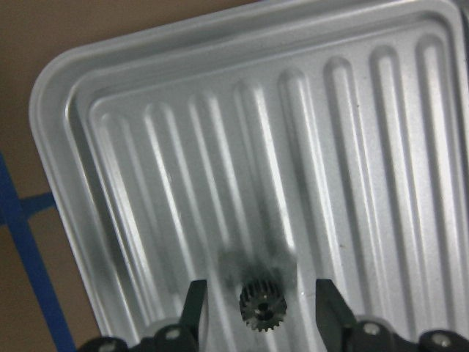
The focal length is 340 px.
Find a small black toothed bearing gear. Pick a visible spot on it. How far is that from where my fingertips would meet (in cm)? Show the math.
Where the fingertips would meet: pixel (261, 298), depth ≈ 16.0 cm
Small black toothed bearing gear: pixel (262, 304), depth ≈ 15.9 cm
Ahead = object depth − fingertip depth = 15.9 − 16.0 = -0.1 cm
Right of the fingertips ≈ 0.1 cm
Down from the fingertips ≈ 0.2 cm
Distance = √(ahead² + right² + down²) = √((-0.1)² + 0.1² + 0.2²) = 0.2 cm
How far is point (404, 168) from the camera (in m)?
0.158
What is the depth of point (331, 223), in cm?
16.2
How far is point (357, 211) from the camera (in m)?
0.161
